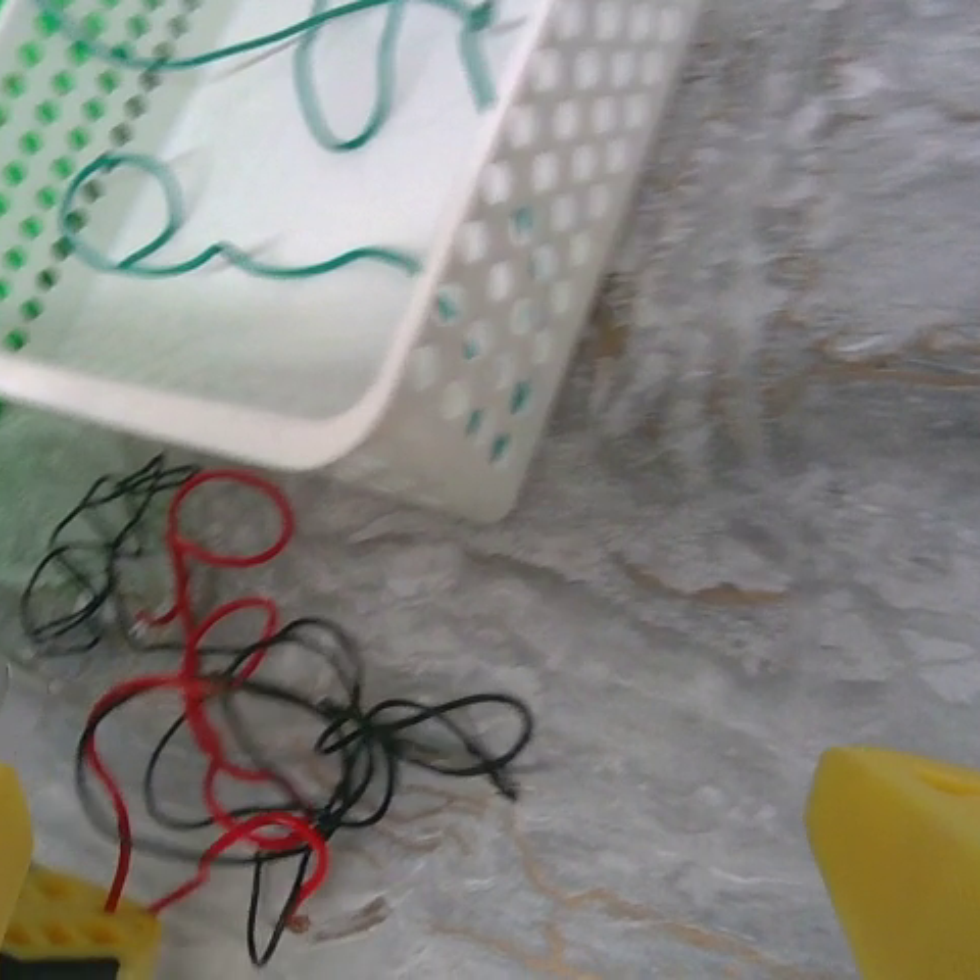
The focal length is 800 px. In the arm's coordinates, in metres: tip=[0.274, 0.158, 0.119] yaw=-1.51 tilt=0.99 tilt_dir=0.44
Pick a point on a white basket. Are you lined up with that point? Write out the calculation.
White basket: pixel (413, 386)
Going straight down, the gripper lands at: (649, 827)
Gap right in the image: about -0.014 m
Gap up in the image: about 0.077 m
Image right, in the arm's axes = (cos(yaw), sin(yaw)) = (cos(-1.51), sin(-1.51)) = (0.061, -0.998)
Image up, in the arm's axes = (-sin(yaw), cos(yaw)) = (0.998, 0.061)
Move = gap right * image right + gap up * image up = -0.014 * (0.061, -0.998) + 0.077 * (0.998, 0.061) = (0.076, 0.019) m
Target = tip + move = (0.274, 0.158) + (0.076, 0.019) = (0.350, 0.177) m
Distance to move = sqrt(0.076^2 + 0.019^2) = 0.078 m
Lined up (within 0.02 m)? 0.078 >= 0.02, so no
